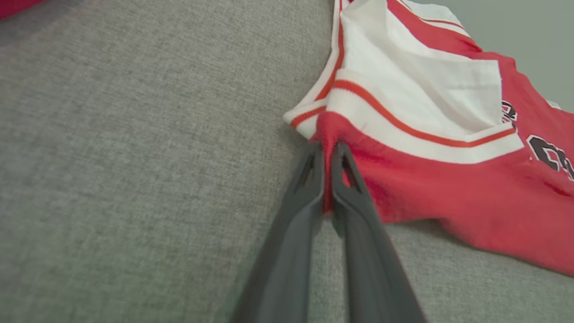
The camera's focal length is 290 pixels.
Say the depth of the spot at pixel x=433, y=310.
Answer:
0.118 metres
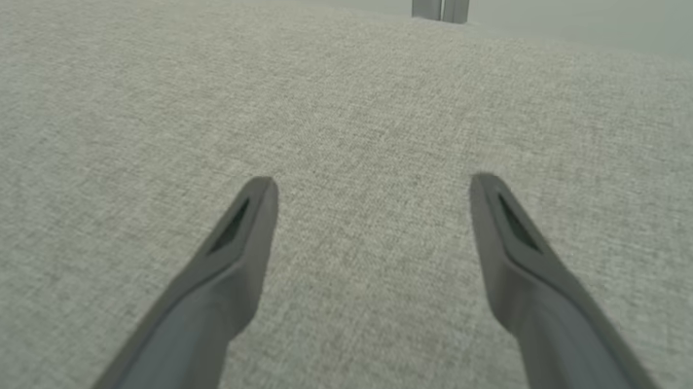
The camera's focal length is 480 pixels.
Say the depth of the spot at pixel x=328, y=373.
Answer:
0.105 metres
